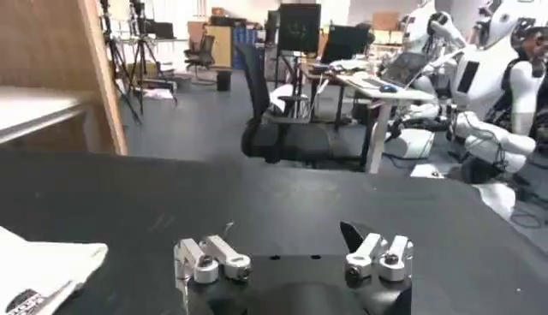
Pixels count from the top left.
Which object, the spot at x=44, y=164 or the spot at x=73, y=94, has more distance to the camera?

The spot at x=73, y=94

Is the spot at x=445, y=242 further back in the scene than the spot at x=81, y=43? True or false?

False

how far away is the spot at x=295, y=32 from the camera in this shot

83.8 inches

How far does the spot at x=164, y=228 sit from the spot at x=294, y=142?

51.3 inches

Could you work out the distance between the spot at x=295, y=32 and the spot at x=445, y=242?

80.7 inches

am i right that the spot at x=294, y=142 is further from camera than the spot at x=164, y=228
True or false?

True

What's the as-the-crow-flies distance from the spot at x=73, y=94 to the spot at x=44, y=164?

30.5 inches

